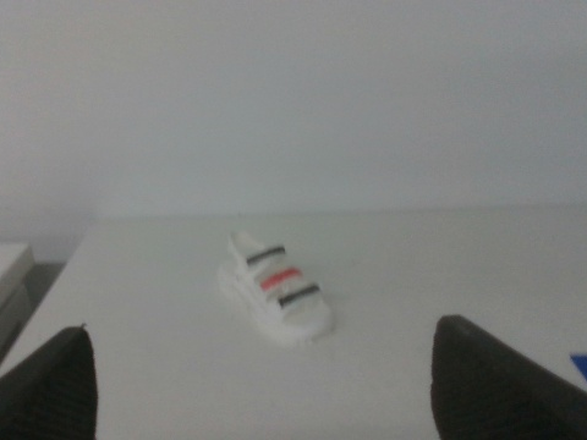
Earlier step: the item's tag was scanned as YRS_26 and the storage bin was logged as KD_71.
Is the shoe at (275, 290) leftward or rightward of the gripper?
right
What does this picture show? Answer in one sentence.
A blurry view of a white shoe with dark and red straps on a pale tabletop against a plain wall, with two dark gripper fingers at the bottom edge.
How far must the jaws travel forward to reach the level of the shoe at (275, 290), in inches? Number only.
11.2
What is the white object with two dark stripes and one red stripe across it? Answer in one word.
Shoe
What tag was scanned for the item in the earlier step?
The item's tag was scanned as YRS_26.
